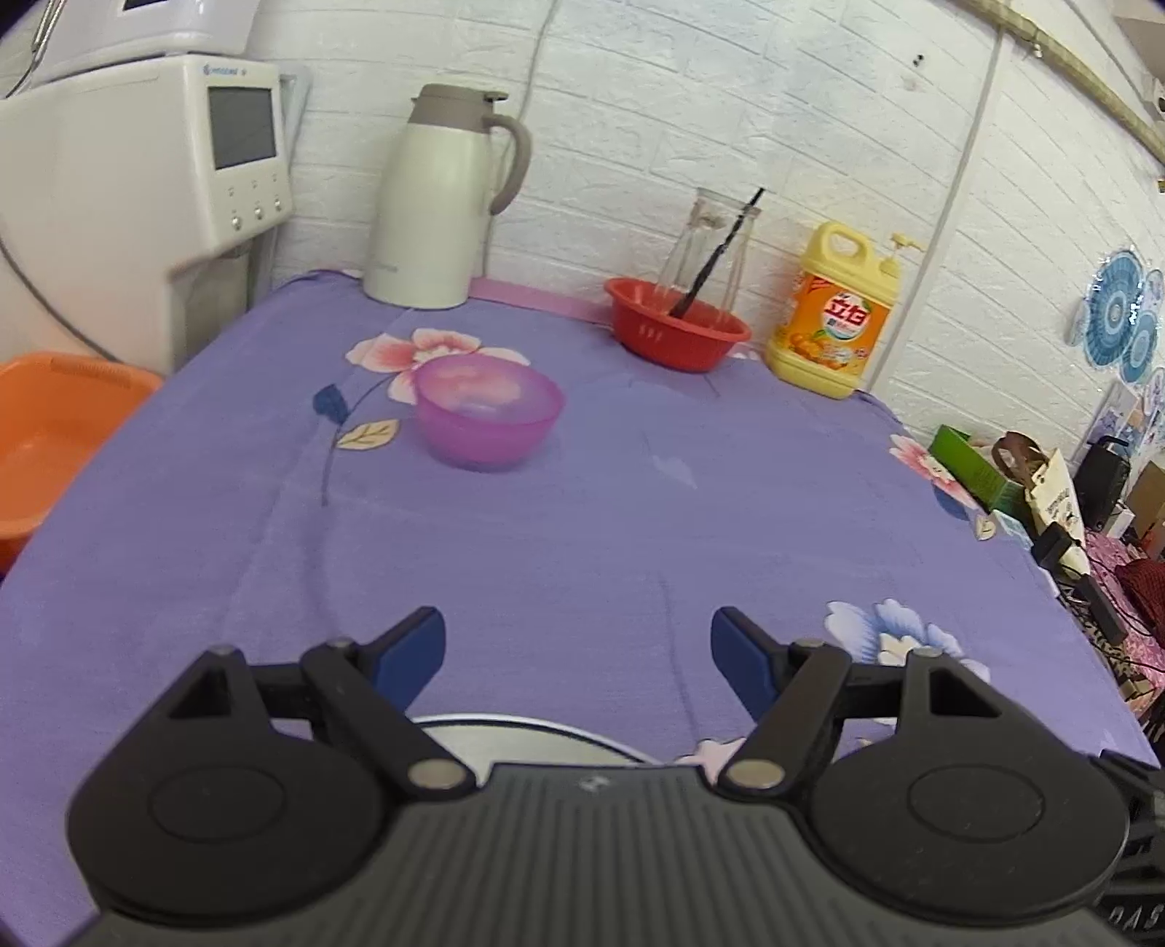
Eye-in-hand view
The translucent purple plastic bowl measures 9.3 cm across.
From the printed flower near (908, 449) to the yellow bottle near (847, 293) it is 22.5 cm.
